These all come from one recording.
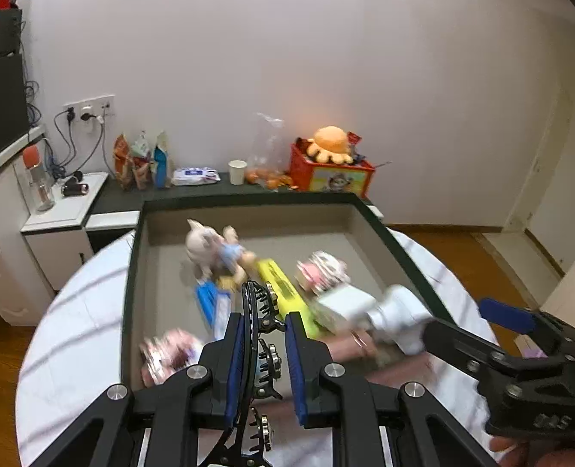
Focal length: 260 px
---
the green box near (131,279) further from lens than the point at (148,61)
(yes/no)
no
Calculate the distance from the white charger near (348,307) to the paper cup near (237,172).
92.5cm
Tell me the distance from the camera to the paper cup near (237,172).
106.1cm
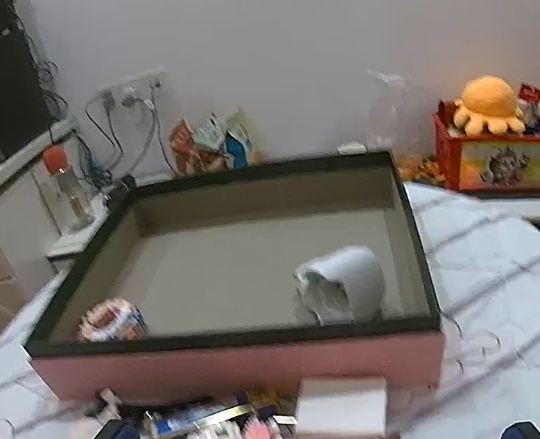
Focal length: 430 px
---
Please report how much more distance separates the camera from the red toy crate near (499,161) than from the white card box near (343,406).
76.2cm
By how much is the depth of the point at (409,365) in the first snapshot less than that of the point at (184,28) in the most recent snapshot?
98.2cm
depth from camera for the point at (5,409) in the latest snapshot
28.3cm
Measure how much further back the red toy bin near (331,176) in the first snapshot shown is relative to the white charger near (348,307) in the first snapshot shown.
82.9cm
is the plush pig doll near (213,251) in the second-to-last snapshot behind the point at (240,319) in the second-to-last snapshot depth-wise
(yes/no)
yes
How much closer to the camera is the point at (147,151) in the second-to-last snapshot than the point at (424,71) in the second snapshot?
21.8cm
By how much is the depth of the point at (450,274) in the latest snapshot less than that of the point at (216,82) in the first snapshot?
59.5cm
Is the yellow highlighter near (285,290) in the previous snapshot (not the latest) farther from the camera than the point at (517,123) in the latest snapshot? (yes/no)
no
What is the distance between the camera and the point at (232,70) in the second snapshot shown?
121.3cm
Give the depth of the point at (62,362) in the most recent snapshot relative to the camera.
26.1cm
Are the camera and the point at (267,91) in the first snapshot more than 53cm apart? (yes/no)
yes
